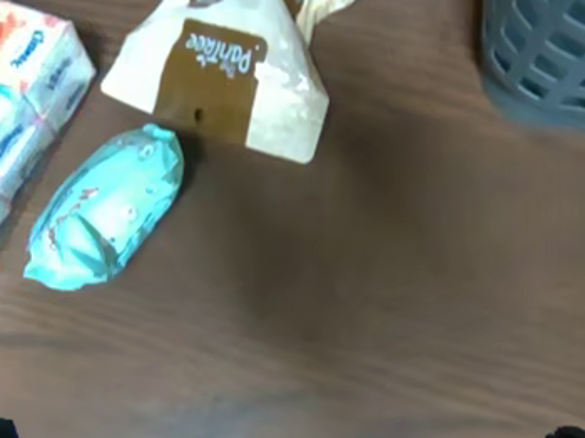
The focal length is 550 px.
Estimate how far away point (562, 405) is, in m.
0.319
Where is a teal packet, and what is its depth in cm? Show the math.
Pixel: (106, 208)
Edges: (47, 285), (167, 129)
Span in the image = sqrt((167 - 47)^2 + (285 - 129)^2) = 197 px
Physical span: about 11.4 cm
Distance = focal length * physical span / span in the image = 550 * 11.4 / 197 = 31.8 cm
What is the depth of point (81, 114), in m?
0.366
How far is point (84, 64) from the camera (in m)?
0.353
